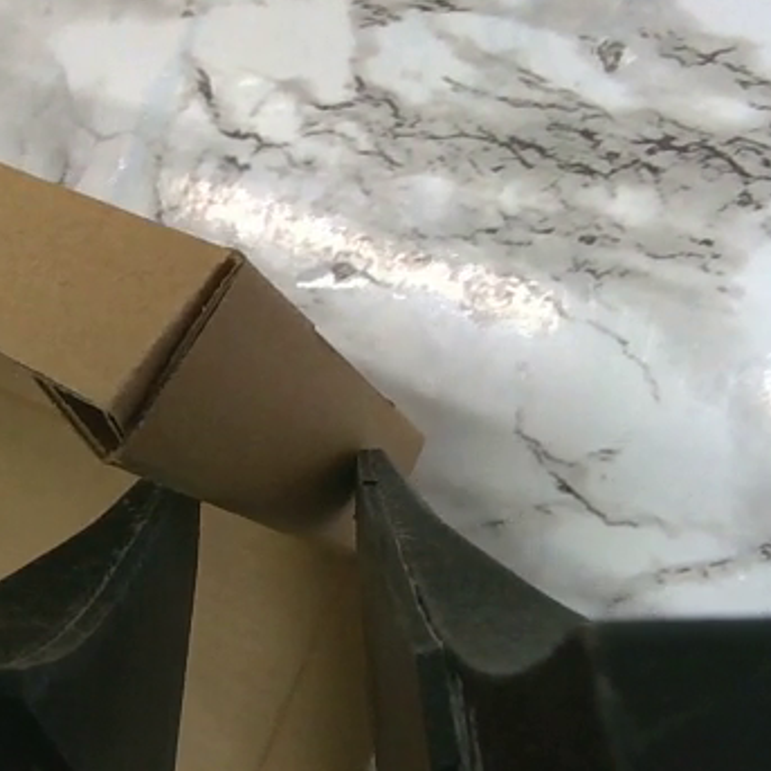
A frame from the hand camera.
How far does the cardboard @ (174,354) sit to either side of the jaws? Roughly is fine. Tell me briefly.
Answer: 1 cm left, roughly.
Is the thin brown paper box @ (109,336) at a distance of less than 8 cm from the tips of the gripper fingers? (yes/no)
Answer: Yes
